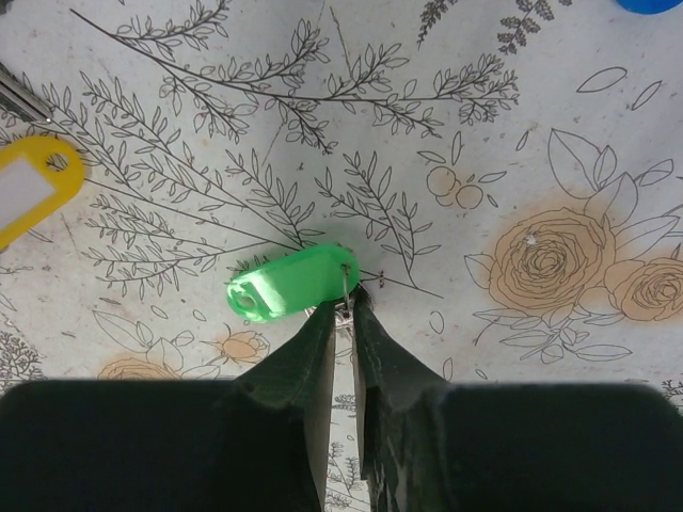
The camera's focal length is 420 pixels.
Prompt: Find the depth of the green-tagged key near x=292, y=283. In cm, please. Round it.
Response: 14

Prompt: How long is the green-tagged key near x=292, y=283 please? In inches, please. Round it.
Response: 2

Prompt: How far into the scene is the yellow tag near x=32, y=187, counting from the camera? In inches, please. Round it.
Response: 5

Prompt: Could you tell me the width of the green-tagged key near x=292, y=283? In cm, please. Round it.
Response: 2

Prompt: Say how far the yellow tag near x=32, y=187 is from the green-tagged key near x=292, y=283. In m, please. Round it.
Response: 0.08

